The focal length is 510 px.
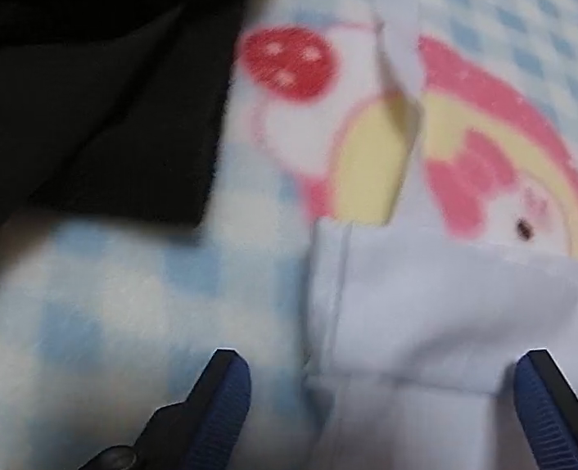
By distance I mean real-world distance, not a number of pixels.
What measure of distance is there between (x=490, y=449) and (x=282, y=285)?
0.063 metres

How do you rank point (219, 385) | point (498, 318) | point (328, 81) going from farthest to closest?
point (328, 81) > point (498, 318) > point (219, 385)

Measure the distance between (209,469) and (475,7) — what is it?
192mm

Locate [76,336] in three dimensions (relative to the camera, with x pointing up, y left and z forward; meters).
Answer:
(-0.021, 0.044, 0.097)

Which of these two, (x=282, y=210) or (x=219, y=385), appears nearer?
(x=219, y=385)

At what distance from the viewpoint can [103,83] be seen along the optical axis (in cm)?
10.5

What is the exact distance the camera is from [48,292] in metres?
0.099

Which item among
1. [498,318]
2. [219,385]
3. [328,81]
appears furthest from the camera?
[328,81]

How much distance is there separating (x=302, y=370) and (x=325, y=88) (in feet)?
0.259

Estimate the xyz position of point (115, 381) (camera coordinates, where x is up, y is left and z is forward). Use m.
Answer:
(-0.029, 0.036, 0.095)

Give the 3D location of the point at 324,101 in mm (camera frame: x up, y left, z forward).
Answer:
(38, -9, 139)

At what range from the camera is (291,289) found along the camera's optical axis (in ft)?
0.377

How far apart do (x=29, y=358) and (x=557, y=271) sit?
134mm

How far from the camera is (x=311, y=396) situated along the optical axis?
0.346ft

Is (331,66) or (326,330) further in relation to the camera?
(331,66)

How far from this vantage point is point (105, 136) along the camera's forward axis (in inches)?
4.24

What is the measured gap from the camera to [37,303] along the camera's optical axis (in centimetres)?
9.7

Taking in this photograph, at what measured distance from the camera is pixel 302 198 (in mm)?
125

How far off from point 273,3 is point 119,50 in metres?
0.064

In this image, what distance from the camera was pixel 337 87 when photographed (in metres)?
0.142

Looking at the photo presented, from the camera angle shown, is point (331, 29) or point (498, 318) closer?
point (498, 318)

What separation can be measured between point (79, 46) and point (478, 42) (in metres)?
0.143

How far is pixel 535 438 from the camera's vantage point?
9.1 cm
